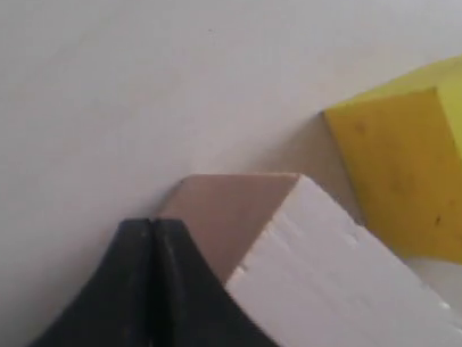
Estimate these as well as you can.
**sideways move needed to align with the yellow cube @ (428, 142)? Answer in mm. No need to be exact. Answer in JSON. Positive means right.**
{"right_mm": 87}

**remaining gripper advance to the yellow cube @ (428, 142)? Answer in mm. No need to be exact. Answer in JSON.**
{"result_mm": 65}

